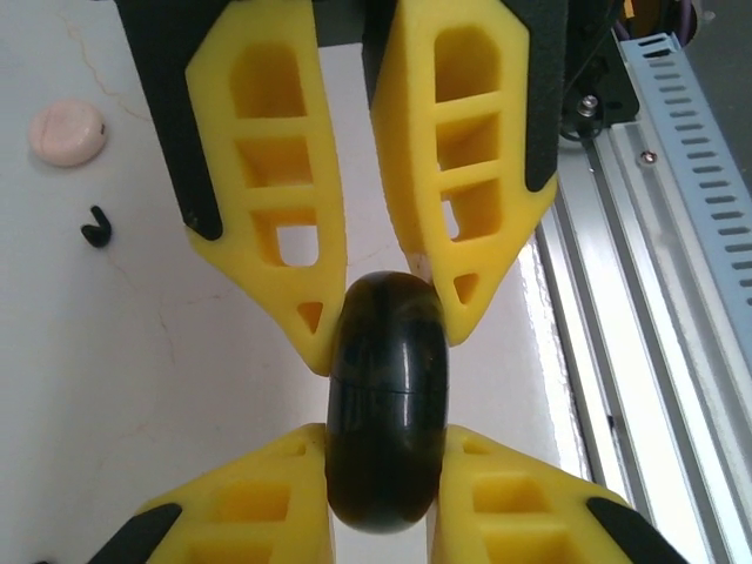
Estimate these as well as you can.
If this image were rotated 180 degrees, on which side of the slotted metal rail near (658, 293) would the pale pink disc near (68, 132) be, right or left?
right
If you cut out the slotted metal rail near (658, 293) and the pale pink disc near (68, 132) and pasted them in a row keeping their left-to-right order, which would be leftmost, the pale pink disc near (68, 132) or the slotted metal rail near (658, 293)?
the pale pink disc
If rows were numbered upward starting from the bottom edge, which of the slotted metal rail near (658, 293) or the pale pink disc near (68, 132) would be in a higher-numbered row?
the pale pink disc
